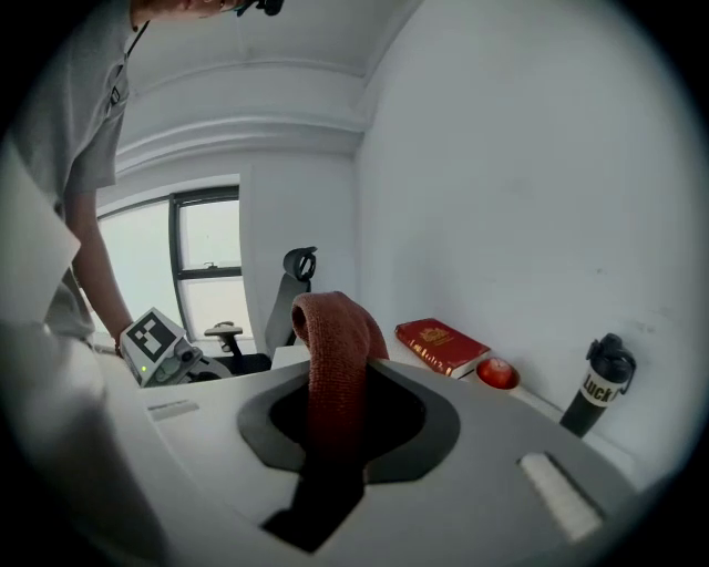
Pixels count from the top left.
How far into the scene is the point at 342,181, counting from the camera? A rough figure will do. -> About 146 cm
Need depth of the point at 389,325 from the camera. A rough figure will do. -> About 103 cm
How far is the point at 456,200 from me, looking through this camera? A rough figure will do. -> About 48 cm
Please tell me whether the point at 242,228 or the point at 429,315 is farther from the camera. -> The point at 242,228
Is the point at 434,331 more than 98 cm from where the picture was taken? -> Nope
